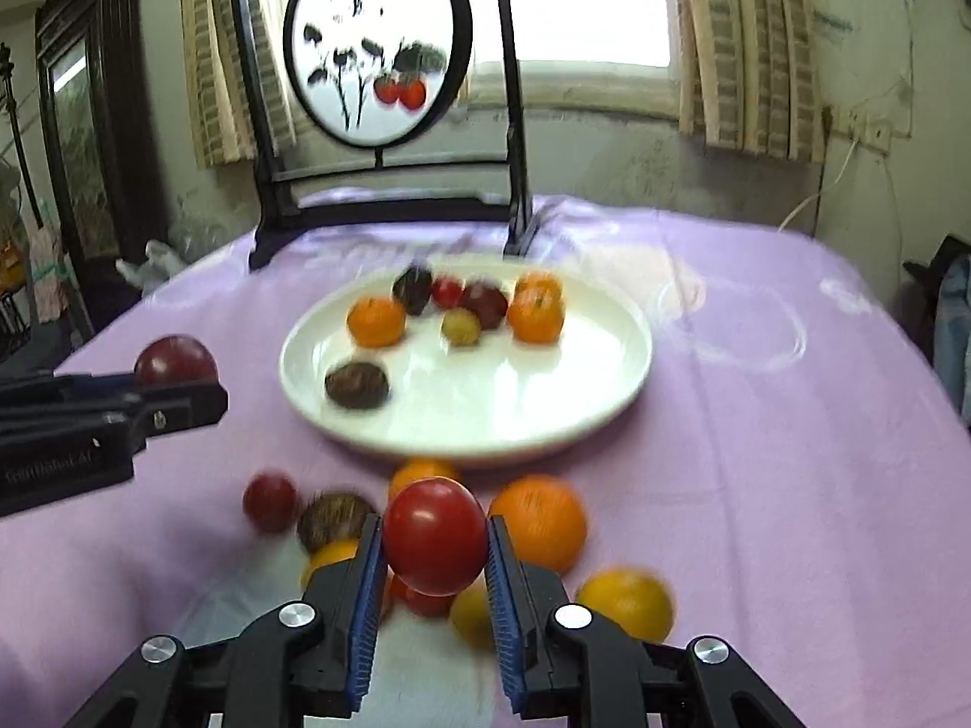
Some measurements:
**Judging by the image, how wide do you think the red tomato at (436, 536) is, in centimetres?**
It's about 2.5cm across.

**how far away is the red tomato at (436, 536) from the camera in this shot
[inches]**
Roughly 4.1in from the viewpoint.

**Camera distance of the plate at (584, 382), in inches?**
Around 11.7in.

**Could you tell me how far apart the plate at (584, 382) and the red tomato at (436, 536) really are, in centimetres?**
Best guess: 22.2cm.

